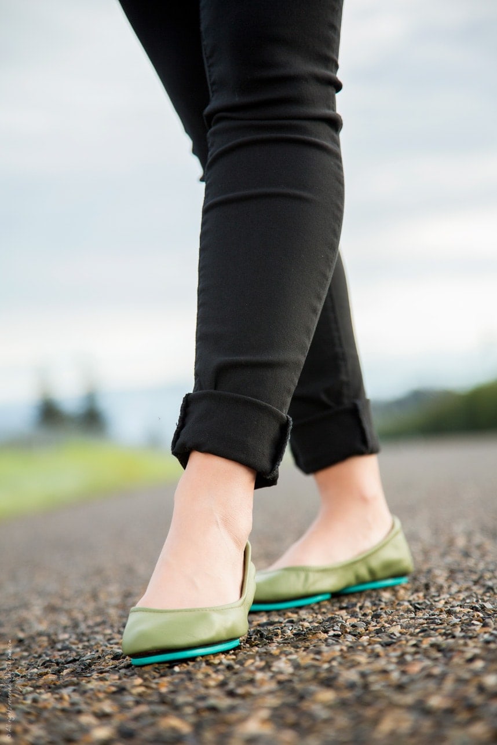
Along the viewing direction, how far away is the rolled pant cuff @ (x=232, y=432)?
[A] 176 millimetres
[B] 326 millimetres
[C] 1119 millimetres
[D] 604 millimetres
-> [C] 1119 millimetres
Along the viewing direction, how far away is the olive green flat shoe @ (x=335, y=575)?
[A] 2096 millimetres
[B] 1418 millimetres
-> [B] 1418 millimetres
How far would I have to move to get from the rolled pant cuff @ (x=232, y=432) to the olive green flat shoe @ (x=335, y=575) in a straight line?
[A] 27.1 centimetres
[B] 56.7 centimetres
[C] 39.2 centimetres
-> [C] 39.2 centimetres
